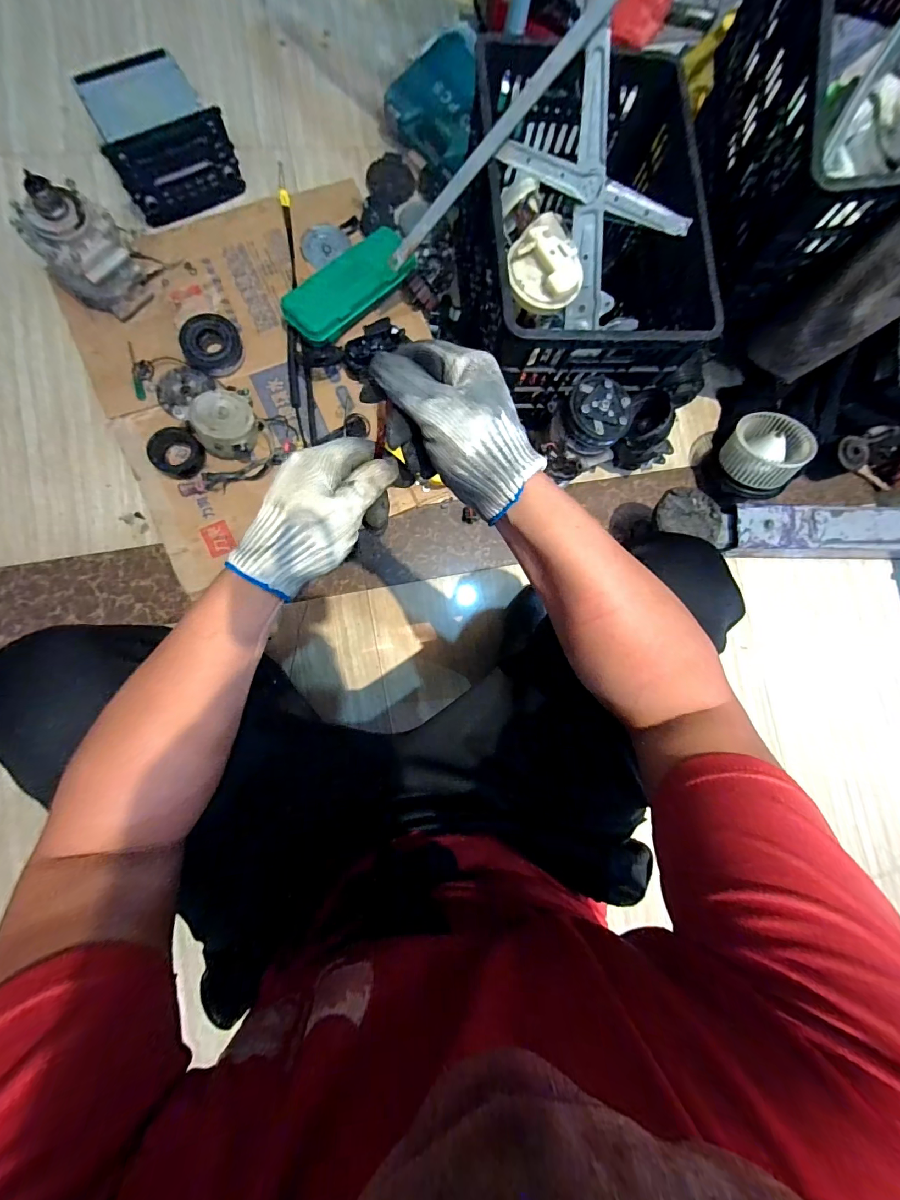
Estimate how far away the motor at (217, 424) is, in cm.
75.0
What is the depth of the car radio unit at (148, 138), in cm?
78.9
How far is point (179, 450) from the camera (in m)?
0.74
